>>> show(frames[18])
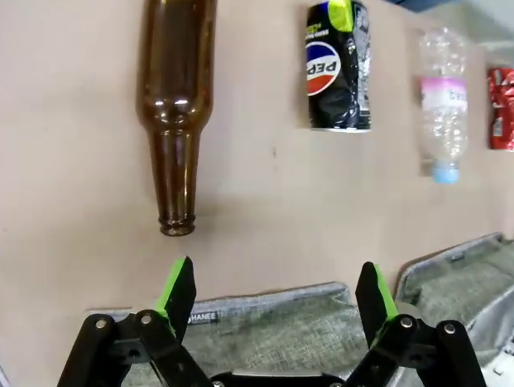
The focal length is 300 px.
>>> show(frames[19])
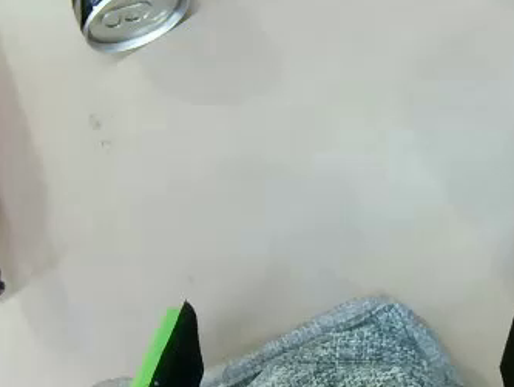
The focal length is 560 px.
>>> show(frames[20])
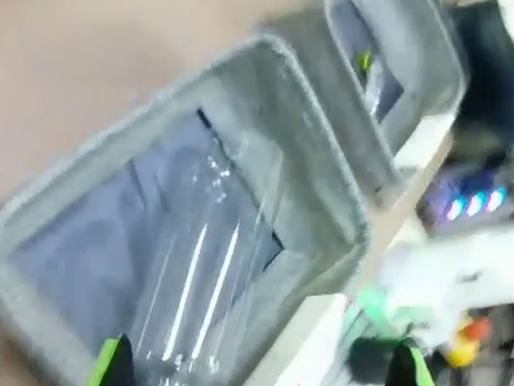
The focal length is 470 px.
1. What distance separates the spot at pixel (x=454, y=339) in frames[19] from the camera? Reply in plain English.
0.225 metres from the camera.
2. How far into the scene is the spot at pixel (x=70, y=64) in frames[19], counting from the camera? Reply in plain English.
I'd say 0.284 metres.
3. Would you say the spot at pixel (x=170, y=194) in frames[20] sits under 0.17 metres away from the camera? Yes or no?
no
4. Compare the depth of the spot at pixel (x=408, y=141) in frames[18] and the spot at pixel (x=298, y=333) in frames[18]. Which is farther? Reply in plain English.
The spot at pixel (x=408, y=141) in frames[18] is further.
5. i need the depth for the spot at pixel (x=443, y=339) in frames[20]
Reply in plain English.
It's 0.758 metres away.
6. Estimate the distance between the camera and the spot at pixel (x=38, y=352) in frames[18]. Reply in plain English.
About 0.227 metres from the camera.
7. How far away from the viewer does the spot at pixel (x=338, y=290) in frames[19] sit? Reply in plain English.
It's about 0.240 metres away.
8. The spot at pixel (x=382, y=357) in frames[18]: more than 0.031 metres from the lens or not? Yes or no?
yes
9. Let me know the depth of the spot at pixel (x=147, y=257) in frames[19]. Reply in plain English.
Depth: 0.264 metres.
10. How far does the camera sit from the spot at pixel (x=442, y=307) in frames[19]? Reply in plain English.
Somewhere near 0.228 metres.
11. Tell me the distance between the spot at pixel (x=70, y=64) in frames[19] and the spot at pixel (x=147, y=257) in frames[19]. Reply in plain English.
Roughly 0.112 metres in a straight line.
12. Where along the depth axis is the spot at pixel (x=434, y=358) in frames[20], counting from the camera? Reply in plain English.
Approximately 0.843 metres.
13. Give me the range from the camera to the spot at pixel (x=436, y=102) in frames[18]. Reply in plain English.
It's 0.260 metres away.
